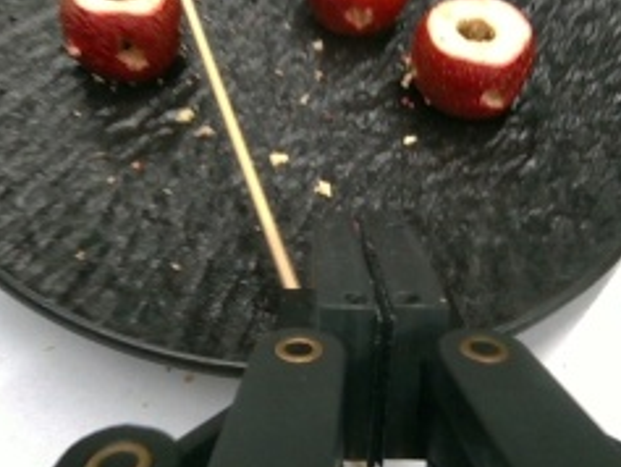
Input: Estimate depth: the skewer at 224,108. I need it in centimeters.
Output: 14.8 centimeters.
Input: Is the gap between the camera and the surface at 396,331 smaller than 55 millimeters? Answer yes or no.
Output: No.
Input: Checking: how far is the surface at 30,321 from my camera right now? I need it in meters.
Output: 0.128 meters.
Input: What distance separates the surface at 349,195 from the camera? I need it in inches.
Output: 5.4 inches.
